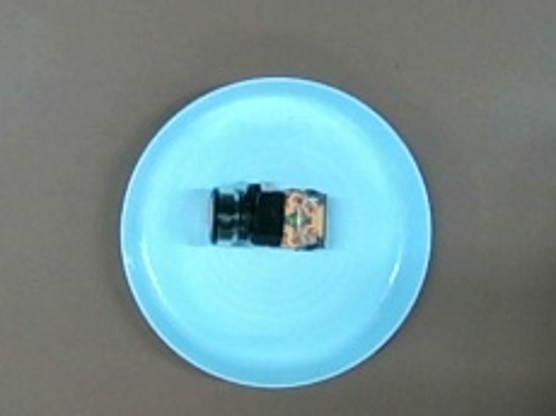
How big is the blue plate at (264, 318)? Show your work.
Real size ≈ 18.7 cm
Opposite edges: (122, 232), (431, 232)
Apparent size = 431 - 122 = 309 px
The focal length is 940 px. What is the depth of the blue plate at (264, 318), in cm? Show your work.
Distance = focal length * real size / apparent size = 940 * 18.7 / 309 = 56.9 cm
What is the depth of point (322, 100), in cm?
56.5
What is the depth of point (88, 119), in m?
0.57
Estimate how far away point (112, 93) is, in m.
0.57
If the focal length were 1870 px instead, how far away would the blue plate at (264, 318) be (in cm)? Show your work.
Distance = focal length * real size / apparent size = 1870 * 18.7 / 309 = 113.2 cm
